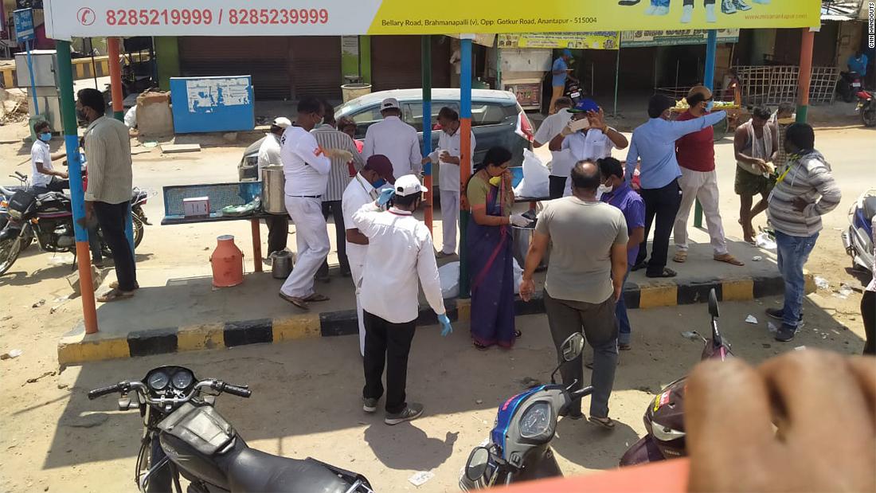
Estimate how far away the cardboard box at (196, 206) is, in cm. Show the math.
Opposite edges: (183, 206), (210, 206)
True size ~ 25.6 cm
Size in the image = 210 - 183 = 27 px
Focal length ~ 730 px
Distance from the camera = focal length * true size / size in the image = 730 * 25.6 / 27 = 692.1 cm
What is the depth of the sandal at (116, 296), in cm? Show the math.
Opposite edges: (97, 299), (134, 291)
True size ~ 35.4 cm
Size in the image = sqrt((134 - 97)**2 + (299 - 291)**2) = 38 px
Distance from the camera = focal length * true size / size in the image = 730 * 35.4 / 38 = 680.1 cm
